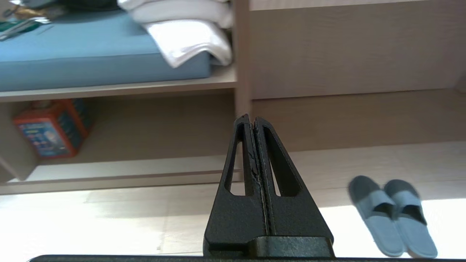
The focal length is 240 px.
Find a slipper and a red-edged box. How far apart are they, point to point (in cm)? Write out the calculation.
Slipper: at (372, 202), depth ~ 73.7 cm
Red-edged box: at (46, 124), depth ~ 81.1 cm
Gap across the image ~ 112.5 cm
Depth gap = 81.1 - 73.7 = 7.4 cm
Straight-line distance = sqrt(gap across the image**2 + depth gap**2) = sqrt(112.5**2 + 7.4**2) = 112.7 cm
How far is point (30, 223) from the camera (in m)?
0.80
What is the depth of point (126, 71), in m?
0.60
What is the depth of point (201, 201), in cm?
83.6
